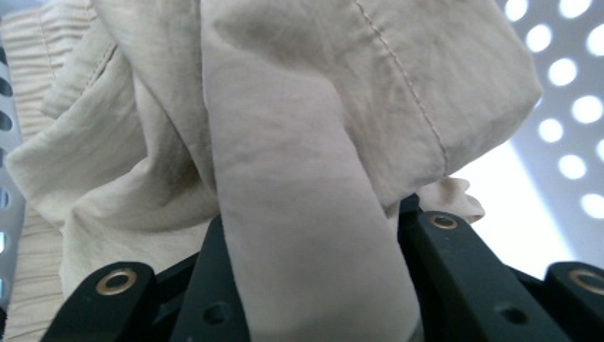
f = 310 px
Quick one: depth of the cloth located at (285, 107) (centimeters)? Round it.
about 6 cm
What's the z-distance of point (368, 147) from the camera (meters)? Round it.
about 0.08 m
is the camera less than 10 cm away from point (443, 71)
yes
